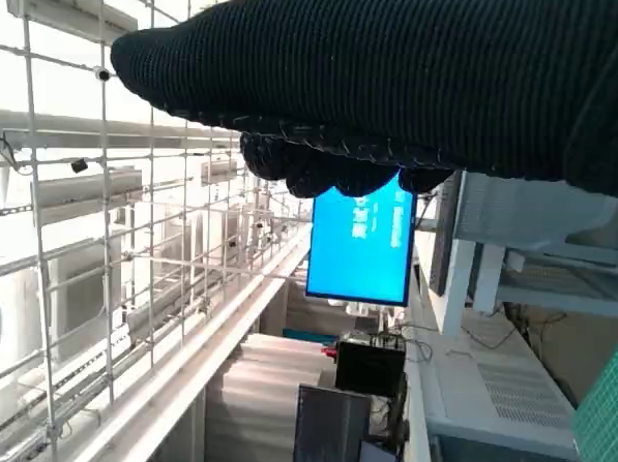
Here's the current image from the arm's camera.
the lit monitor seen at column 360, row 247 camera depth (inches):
53.6
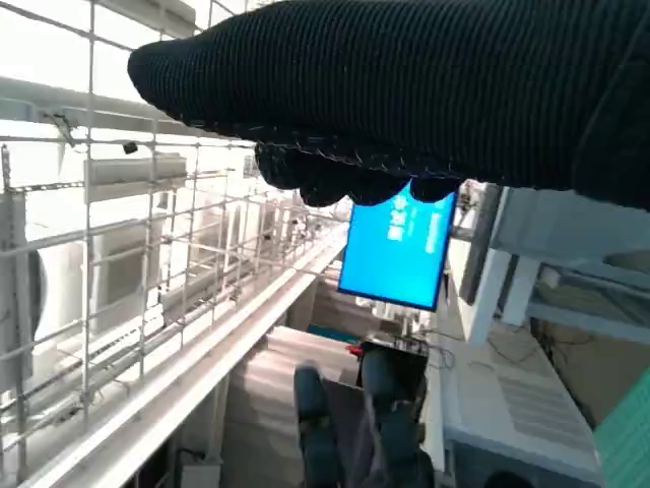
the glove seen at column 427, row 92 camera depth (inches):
2.3
